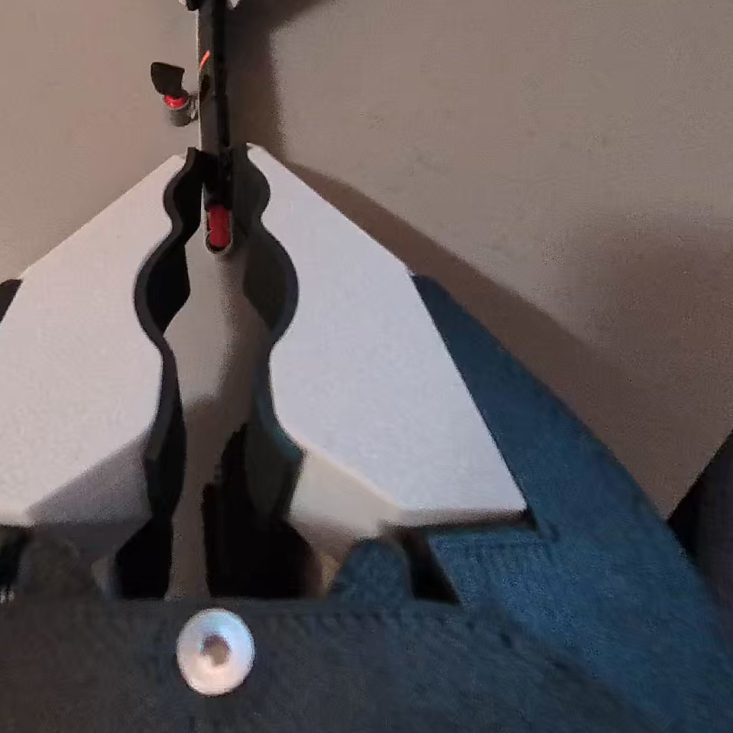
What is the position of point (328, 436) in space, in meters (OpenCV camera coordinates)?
(-0.006, 0.007, 0.075)

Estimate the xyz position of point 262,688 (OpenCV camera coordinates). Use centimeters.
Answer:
(-0.9, 2.4, 5.3)

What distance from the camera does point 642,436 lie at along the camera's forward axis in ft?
0.57

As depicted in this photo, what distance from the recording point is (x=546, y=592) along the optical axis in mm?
68

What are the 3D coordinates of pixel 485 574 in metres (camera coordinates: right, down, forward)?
(0.009, 0.018, 0.068)

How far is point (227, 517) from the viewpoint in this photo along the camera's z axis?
0.509 ft

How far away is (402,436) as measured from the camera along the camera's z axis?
77 millimetres

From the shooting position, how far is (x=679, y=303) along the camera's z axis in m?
0.18

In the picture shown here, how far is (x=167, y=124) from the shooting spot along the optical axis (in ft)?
0.51

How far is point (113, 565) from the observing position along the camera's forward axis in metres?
0.15

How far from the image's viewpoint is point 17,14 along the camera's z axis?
0.15 m

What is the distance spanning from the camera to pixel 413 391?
82 millimetres
